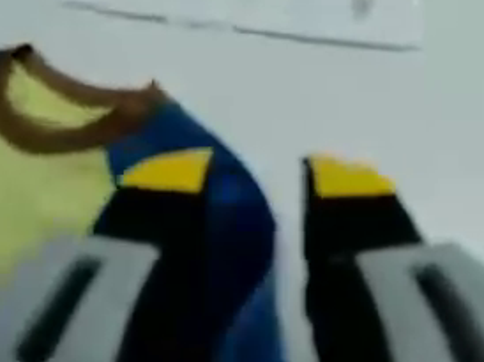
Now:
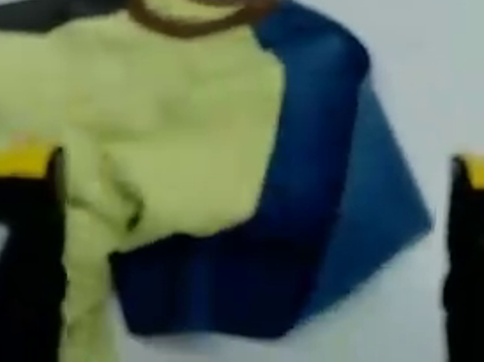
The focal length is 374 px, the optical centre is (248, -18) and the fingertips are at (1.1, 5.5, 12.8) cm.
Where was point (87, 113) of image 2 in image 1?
out of view
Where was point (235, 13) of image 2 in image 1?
[99, 120]
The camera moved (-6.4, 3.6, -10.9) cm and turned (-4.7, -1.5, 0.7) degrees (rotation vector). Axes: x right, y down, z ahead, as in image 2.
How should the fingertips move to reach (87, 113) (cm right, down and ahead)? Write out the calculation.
Match in image 1: out of view, so can't triangulate
Depth ≈ 22.4 cm
Right of the camera ≈ -10.9 cm
Down from the camera ≈ 8.9 cm
From the fingertips = (right, down, depth) - fingertips = (-10.9, 8.9, 22.4) - (1.1, 5.5, 12.8) = (-12.0, 3.4, 9.6) cm
Between the fingers? no
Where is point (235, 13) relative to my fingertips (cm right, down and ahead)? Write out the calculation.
Match in image 1: (99, 120)
Lens distortion: too large to triangulate
Depth ≈ 29.5 cm
Right of the camera = (x - centre x) · depth / focal length = (235 - 248) · 29.5 / 374 = -1.0 cm
Down from the camera = (y - centre y) · depth / focal length = (13 - (-18)) · 29.5 / 374 = 2.4 cm
From the fingertips = (right, down, depth) - fingertips = (-1.0, 2.4, 29.5) - (1.1, 5.5, 12.8) = (-2.1, -3.1, 16.7) cm
Between the fingers? no
